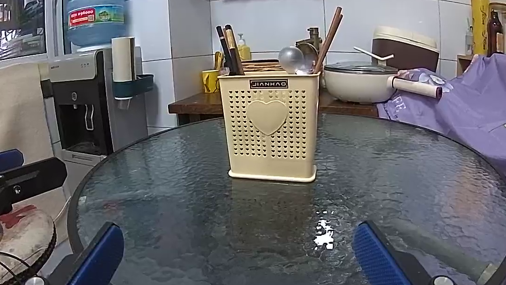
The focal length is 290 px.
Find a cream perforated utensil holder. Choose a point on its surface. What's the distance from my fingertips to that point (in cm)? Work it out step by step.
Where the fingertips would meet: pixel (240, 220), depth ≈ 12.9 cm
Cream perforated utensil holder: pixel (270, 110), depth ≈ 40.1 cm
Ahead = object depth - fingertip depth = 40.1 - 12.9 = 27.2 cm
Right of the fingertips ≈ 4.4 cm
Down from the fingertips ≈ -7.8 cm
Straight-line distance = sqrt(ahead^2 + right^2 + down^2) = sqrt(27.2^2 + 4.4^2 + (-7.8)^2) = 28.6 cm
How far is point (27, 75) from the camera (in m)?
0.969
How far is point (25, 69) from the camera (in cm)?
95.8
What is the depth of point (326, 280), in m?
0.230
